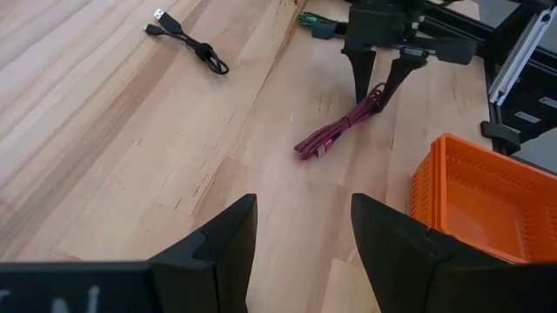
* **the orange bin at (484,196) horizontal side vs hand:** right
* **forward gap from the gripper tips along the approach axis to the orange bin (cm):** 20
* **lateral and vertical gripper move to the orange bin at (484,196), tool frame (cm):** right by 23, down by 10
